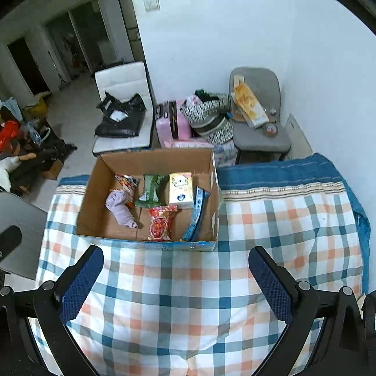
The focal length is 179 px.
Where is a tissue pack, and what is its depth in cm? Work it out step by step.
Pixel: (181, 189)
Edges: (181, 172), (181, 208)
Size in pixels = 208 - 172 = 36 px
Actual size ≈ 10.0 cm
Distance = focal length × actual size / size in pixels = 179 × 10.0 / 36 = 49.7 cm
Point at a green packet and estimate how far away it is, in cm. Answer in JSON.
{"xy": [151, 188], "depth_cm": 47.8}
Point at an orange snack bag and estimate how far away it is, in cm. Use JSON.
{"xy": [127, 180], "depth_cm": 50.3}
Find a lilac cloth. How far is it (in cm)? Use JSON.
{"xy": [122, 208], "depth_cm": 45.5}
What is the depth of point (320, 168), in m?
0.470
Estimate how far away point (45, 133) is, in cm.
166.5
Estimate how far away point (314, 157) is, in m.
0.511
